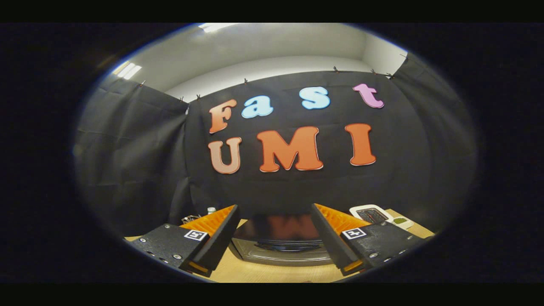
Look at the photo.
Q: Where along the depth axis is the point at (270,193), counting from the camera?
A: 0.816 m
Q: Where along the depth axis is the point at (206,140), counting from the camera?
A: 0.965 m
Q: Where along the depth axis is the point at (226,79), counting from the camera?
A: 1.575 m
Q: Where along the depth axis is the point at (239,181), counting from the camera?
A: 0.875 m
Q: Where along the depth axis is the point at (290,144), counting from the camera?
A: 0.801 m
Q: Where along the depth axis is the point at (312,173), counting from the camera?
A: 0.763 m
